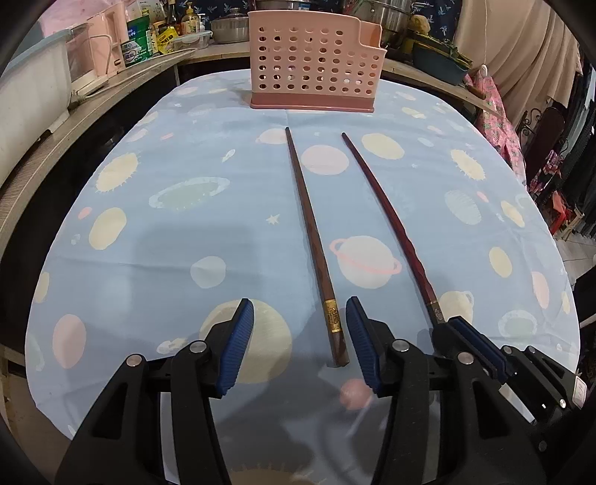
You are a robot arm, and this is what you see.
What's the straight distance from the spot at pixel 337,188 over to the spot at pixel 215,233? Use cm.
11cm
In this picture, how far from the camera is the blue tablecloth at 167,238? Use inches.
6in
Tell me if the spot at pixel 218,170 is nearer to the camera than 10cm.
No
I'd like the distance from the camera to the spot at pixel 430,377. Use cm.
6cm
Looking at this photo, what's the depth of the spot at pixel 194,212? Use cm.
17cm
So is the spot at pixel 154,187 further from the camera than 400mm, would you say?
No
